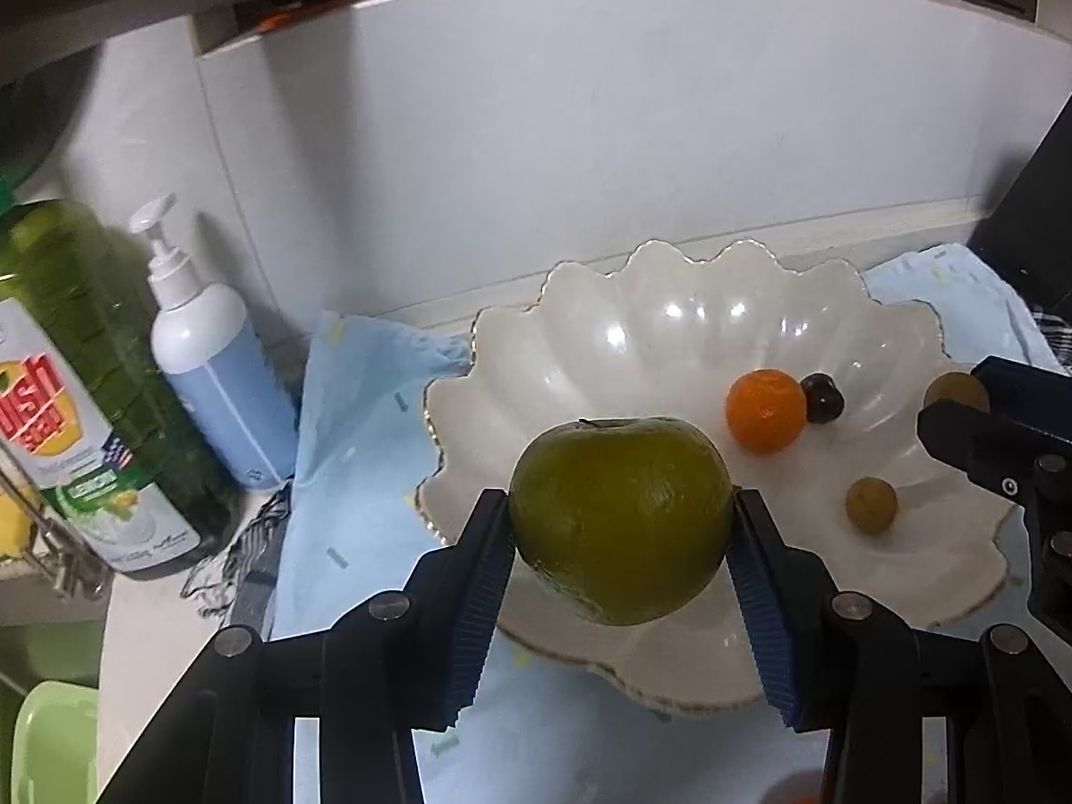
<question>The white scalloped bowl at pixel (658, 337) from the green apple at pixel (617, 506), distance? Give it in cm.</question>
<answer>About 25.4 cm apart.</answer>
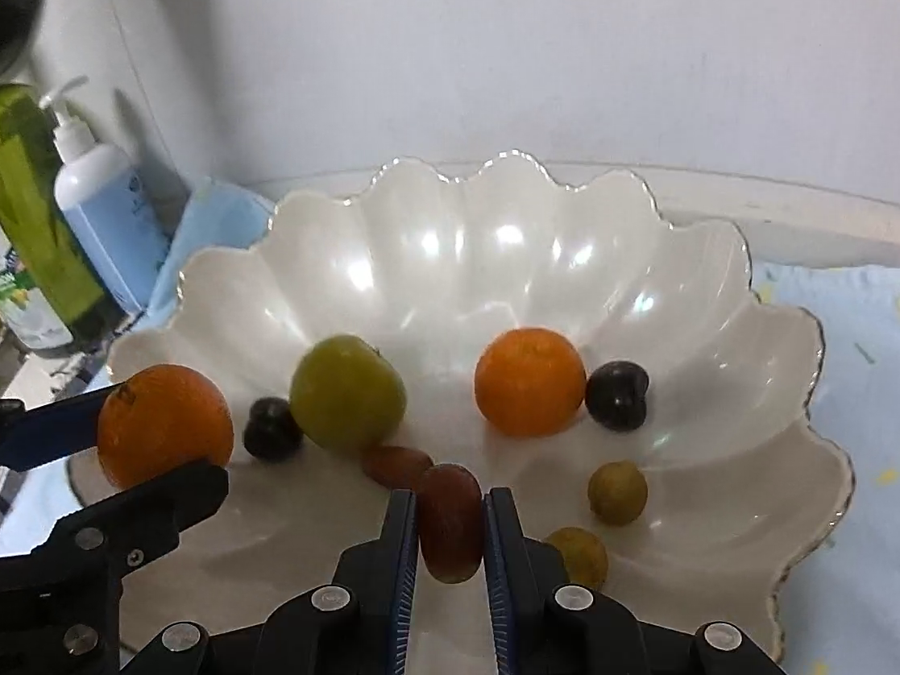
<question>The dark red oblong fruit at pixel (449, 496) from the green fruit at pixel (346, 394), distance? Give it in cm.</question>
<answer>About 7.7 cm apart.</answer>
